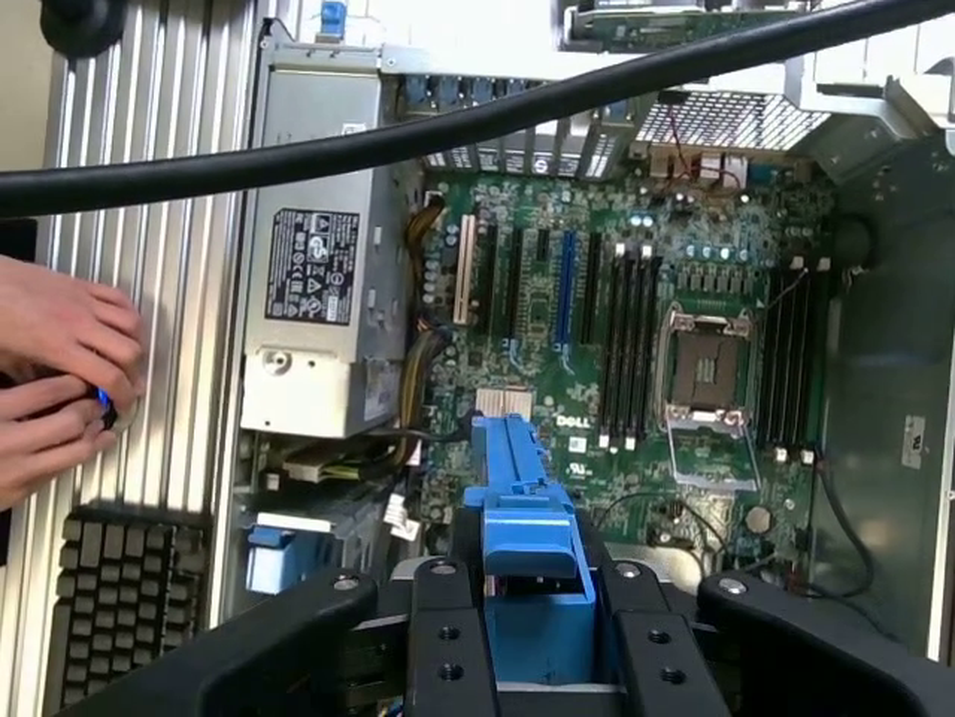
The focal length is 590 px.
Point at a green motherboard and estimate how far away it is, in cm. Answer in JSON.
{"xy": [627, 344], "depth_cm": 47.0}
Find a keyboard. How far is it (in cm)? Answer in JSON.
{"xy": [120, 598], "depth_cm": 48.8}
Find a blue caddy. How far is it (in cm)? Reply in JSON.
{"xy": [515, 501], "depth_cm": 12.8}
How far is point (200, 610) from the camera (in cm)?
49.9
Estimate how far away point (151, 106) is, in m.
0.519
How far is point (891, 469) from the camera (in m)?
0.369
